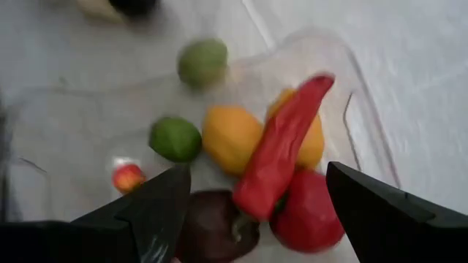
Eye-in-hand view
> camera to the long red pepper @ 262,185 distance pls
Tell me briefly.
Depth: 0.168 m.
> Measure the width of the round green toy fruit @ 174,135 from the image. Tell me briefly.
0.051 m or so.
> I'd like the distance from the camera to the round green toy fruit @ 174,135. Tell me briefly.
Close to 0.217 m.
